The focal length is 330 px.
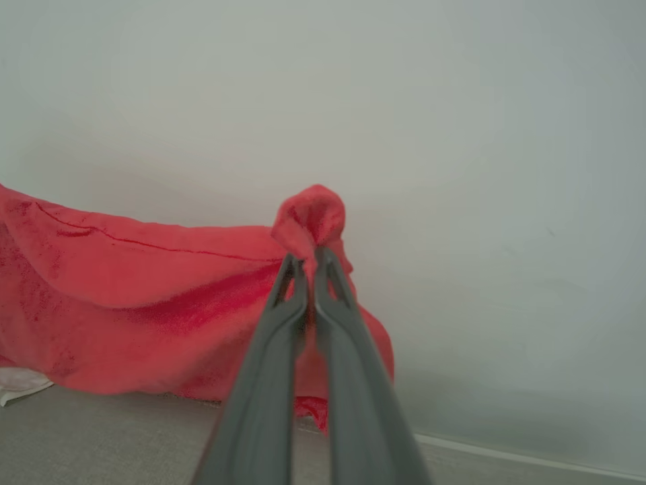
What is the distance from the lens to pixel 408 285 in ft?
1.137

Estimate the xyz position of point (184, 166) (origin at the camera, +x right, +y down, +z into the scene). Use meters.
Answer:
(-0.135, -0.074, 0.313)

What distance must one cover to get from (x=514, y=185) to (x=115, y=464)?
0.375 m

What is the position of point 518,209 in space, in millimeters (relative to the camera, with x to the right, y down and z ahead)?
(164, -28, 282)

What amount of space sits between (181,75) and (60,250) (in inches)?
6.65

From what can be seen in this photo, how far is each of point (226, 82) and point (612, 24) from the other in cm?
26.7

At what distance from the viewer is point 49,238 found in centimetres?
18.6

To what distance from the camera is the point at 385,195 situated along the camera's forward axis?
29.5cm

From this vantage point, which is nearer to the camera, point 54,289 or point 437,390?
point 54,289

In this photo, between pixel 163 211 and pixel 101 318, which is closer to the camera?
pixel 101 318

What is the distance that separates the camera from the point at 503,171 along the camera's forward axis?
0.267 meters

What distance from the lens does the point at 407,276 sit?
341mm

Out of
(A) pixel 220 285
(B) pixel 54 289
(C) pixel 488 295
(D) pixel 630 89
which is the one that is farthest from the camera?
(C) pixel 488 295

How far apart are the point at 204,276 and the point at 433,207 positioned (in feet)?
0.692

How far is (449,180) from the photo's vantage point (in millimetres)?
278

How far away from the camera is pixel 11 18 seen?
25.7cm

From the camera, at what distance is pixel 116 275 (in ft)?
0.562

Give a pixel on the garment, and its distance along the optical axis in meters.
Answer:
[98, 303], 0.170 meters
